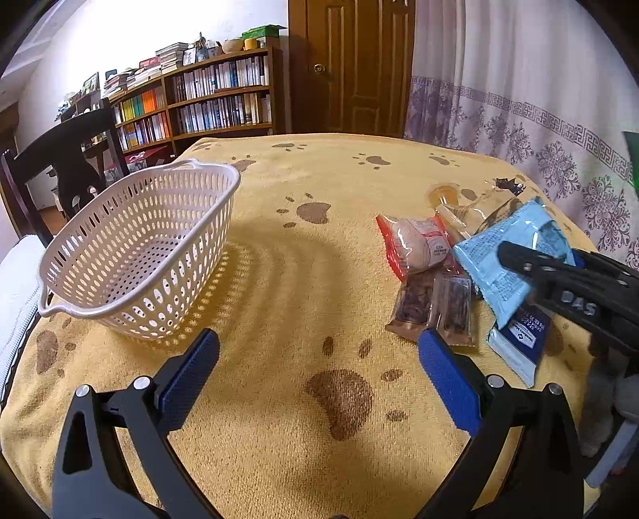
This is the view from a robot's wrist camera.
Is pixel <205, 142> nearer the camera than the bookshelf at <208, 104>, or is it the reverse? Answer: pixel <205, 142>
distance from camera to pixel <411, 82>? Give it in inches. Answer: 42.9 in
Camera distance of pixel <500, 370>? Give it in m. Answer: 0.133 m
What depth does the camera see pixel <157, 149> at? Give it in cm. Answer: 138.9 cm
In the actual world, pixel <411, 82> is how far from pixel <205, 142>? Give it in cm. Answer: 130.4 cm
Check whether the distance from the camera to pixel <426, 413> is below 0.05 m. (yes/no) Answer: no
